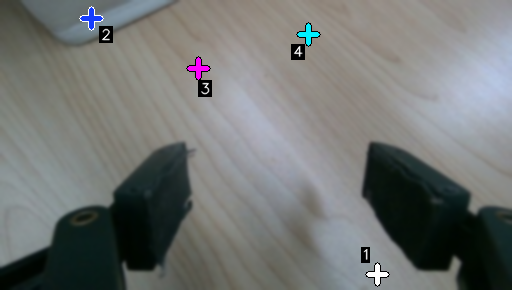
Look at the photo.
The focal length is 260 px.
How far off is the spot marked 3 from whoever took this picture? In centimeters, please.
15.7
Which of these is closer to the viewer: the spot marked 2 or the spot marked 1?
spot marked 1
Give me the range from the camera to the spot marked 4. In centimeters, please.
17.1
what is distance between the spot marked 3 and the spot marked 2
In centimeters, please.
6.7
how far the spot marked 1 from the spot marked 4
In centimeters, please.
14.5
